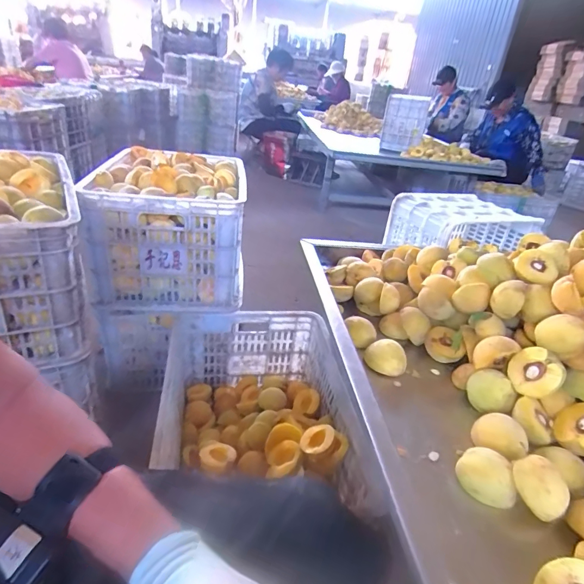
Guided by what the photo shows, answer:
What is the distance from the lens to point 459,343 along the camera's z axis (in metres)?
0.655

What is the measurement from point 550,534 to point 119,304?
0.880 meters

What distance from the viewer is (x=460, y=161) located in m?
2.449

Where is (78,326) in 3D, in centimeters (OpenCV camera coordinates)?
(-41.1, 6.6, 73.9)

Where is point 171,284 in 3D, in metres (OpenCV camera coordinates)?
(-0.292, -0.019, 0.930)

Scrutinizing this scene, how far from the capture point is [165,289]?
0.933 meters

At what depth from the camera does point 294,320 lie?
0.989 meters

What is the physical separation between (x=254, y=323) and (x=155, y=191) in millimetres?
390

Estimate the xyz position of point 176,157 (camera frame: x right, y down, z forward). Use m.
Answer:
(-0.342, -0.398, 1.145)

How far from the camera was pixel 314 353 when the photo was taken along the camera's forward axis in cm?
101.7

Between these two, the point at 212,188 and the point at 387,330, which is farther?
the point at 212,188

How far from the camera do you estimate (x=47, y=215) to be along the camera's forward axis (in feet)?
2.141

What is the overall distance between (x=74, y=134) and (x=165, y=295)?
206.3 centimetres

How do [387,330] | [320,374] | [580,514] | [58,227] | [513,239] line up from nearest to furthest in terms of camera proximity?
1. [580,514]
2. [58,227]
3. [387,330]
4. [320,374]
5. [513,239]

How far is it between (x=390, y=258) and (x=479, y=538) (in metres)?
0.553

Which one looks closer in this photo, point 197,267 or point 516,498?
point 516,498

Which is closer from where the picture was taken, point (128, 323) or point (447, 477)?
point (447, 477)

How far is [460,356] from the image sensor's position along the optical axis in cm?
66.0

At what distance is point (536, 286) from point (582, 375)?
0.479 feet

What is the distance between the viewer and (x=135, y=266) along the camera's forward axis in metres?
0.887

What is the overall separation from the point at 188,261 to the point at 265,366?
0.346m

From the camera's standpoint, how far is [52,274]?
66.0 cm

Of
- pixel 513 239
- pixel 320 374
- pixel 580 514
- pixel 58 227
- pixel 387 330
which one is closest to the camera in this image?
pixel 580 514
